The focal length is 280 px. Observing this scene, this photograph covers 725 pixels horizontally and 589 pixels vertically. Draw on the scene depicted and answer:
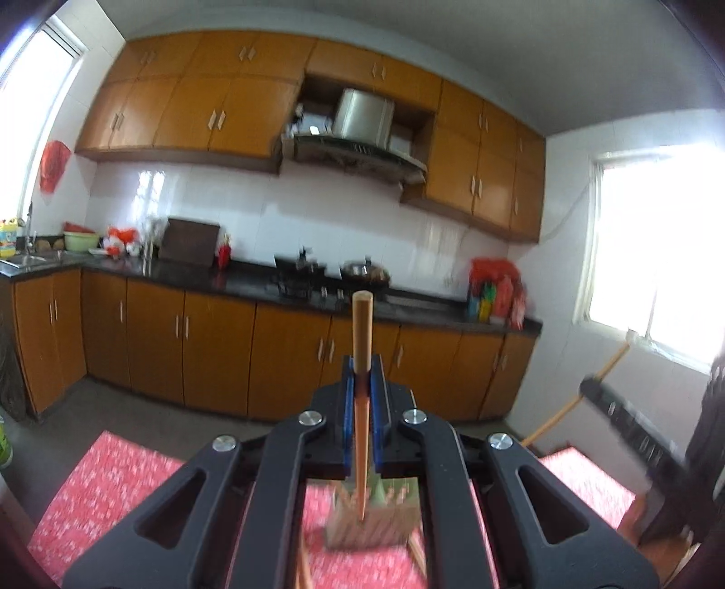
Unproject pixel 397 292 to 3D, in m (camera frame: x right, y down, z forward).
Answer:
(0.268, -0.023, 2.071)

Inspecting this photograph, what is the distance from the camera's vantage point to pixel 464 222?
6.677 ft

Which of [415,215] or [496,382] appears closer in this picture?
[496,382]

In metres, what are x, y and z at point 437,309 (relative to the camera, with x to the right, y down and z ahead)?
(0.558, 0.098, 2.001)

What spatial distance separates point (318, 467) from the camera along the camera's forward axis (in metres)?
0.064

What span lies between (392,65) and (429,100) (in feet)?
1.171

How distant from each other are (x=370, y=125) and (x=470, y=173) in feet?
2.422

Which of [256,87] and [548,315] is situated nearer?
[256,87]

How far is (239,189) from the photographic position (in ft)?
5.495

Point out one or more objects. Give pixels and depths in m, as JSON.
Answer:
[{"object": "chopstick", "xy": [362, 335], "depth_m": 0.103}, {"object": "holder", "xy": [374, 520], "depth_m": 0.268}]

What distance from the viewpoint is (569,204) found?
163.0 cm

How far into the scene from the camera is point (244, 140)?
1.292 m

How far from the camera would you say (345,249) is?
1921 millimetres

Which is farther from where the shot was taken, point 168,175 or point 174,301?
point 168,175

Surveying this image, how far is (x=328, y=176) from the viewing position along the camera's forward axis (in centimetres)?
180.8

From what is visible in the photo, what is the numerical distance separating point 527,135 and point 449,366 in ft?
6.486

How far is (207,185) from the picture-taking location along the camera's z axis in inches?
63.39

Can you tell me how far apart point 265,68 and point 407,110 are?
0.995 metres
